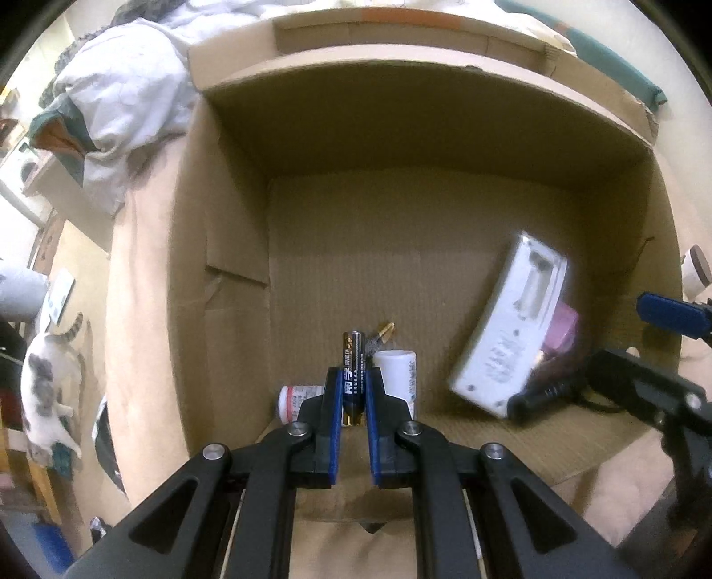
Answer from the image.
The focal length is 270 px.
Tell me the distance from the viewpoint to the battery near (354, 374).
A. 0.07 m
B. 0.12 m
B. 0.12 m
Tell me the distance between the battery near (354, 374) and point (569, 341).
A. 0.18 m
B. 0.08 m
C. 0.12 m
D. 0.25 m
A. 0.18 m
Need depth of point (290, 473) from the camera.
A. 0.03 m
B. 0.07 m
B. 0.07 m
